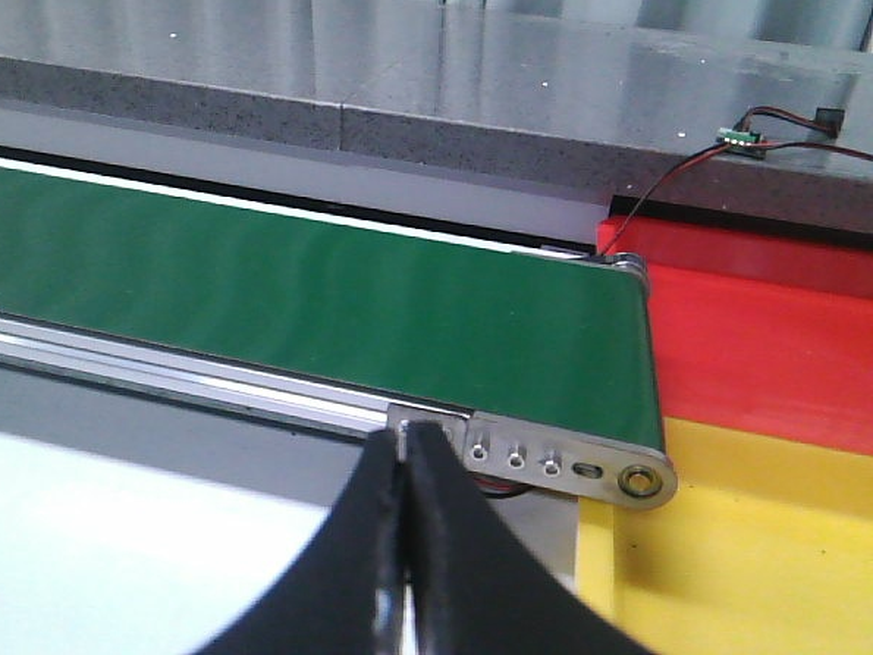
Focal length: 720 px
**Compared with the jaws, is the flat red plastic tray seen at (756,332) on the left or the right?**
Right.

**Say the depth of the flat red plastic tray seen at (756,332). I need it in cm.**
About 49.4 cm.

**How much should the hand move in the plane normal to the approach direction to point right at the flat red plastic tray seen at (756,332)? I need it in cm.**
Right 23.7 cm, down 13.2 cm.

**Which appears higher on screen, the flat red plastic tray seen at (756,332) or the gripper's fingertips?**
The flat red plastic tray seen at (756,332).

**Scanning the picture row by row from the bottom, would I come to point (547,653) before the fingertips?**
Yes.

